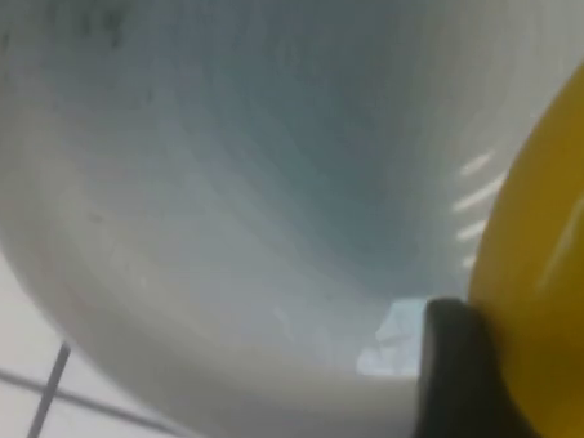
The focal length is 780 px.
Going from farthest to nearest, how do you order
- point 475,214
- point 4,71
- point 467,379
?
1. point 475,214
2. point 4,71
3. point 467,379

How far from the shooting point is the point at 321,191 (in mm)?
181

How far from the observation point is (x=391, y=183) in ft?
0.597

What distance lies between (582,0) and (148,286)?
117 mm

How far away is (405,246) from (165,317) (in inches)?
2.31

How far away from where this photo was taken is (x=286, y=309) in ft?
0.613

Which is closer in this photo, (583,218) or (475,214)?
(583,218)

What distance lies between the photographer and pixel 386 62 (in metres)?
0.175

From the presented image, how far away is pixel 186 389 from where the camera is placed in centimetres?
17.9

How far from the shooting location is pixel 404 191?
18.3cm

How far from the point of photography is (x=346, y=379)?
7.46 inches

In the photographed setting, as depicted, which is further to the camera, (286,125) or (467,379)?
(286,125)

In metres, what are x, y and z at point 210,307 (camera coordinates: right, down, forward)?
(-0.019, 0.021, 0.185)

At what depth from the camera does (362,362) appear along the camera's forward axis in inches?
7.50

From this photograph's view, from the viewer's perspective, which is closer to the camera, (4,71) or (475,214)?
(4,71)

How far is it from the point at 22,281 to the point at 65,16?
0.060 m

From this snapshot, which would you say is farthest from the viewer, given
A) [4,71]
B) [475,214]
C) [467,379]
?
[475,214]

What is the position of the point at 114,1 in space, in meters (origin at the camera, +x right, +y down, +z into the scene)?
(-0.038, -0.046, 0.167)

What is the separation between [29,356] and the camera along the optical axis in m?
0.187

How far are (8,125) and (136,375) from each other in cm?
6.1

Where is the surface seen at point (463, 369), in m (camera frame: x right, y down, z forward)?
(0.021, 0.018, 0.096)

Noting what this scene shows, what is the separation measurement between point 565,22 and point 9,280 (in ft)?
0.459
